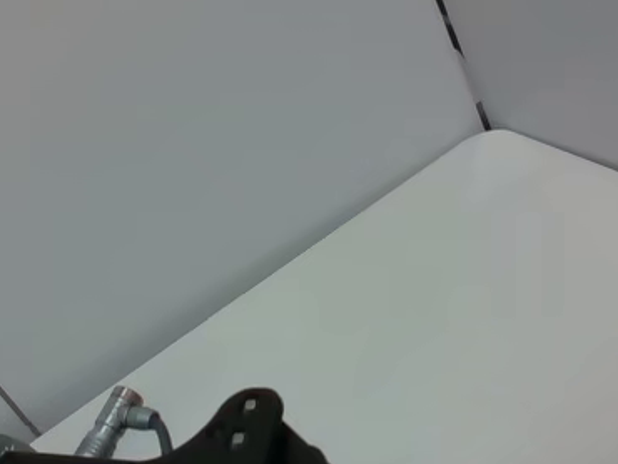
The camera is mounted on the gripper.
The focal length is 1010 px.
What is the direct line distance between the spot at (293, 45) and the spot at (268, 67)?
A: 2 centimetres
B: 1 centimetre
C: 5 centimetres
D: 11 centimetres
Answer:
A
does the camera sit more than 30 centimetres from the spot at (515, 49)
A: No
B: Yes
Answer:
B
So how far is the spot at (233, 264) from the spot at (269, 47)?
A: 16 centimetres
B: 11 centimetres
C: 5 centimetres
D: 8 centimetres
Answer:
A
quick check: the spot at (268, 67) or the spot at (610, 302) closer to cam?
A: the spot at (610, 302)
B: the spot at (268, 67)
Answer:
A
Give me the depth of the spot at (233, 264).
A: 272 centimetres
B: 74 centimetres
C: 115 centimetres
D: 177 centimetres
Answer:
B
What's the z-distance of the spot at (293, 45) from the camera?
A: 102 centimetres
B: 147 centimetres
C: 71 centimetres
D: 49 centimetres
Answer:
C
